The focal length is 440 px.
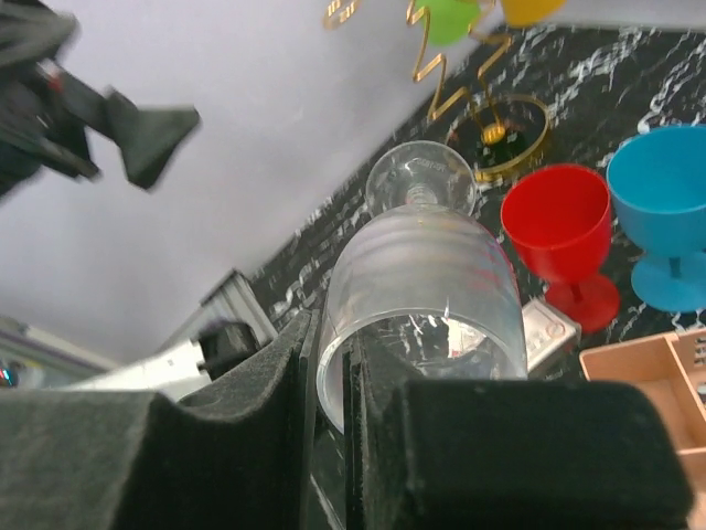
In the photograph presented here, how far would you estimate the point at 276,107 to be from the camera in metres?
0.730

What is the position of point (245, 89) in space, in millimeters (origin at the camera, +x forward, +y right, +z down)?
(692, -174, -287)

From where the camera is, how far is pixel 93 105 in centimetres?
34.6

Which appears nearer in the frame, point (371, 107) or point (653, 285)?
point (653, 285)

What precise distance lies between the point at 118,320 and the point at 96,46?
444 millimetres

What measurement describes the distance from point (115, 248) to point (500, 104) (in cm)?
66.4

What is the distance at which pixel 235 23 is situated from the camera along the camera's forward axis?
2.100 feet

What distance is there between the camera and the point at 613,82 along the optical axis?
0.603 m

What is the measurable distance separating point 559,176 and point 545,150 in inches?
10.40

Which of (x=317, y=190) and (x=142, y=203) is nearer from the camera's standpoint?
(x=142, y=203)

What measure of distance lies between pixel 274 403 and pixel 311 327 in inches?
2.17

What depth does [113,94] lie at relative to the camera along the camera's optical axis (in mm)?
361

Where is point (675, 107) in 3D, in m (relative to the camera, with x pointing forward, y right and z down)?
(0.529, 0.397, -0.199)

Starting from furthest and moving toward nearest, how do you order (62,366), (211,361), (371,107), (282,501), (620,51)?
(371,107) → (62,366) → (620,51) → (211,361) → (282,501)

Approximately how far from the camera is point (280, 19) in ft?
2.188

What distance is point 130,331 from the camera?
2.610 ft

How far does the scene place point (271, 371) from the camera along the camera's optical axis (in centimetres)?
8.7

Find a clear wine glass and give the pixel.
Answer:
(426, 275)
